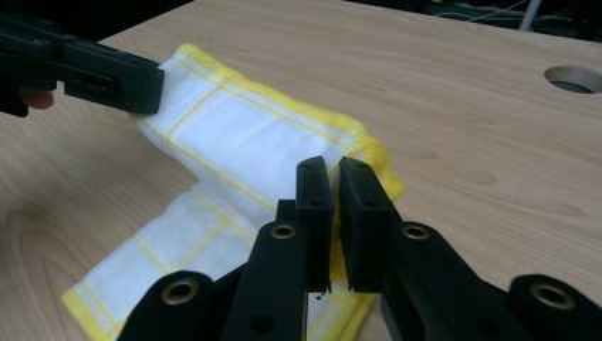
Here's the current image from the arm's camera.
How far off is the cloth at pixel <234, 142> from whoever took this picture? (in cm) No need to be exact. Number only.

12

Roughly how far is the spot at pixel <105, 64> from the cloth at pixel <234, 142> in the actual scene? (in cm) No need to be exact. Number only.

7

Roughly how far is the spot at pixel <193, 78> from the spot at pixel <286, 22> in the actual scene? (in cm) No need to be exact. Number only.

33

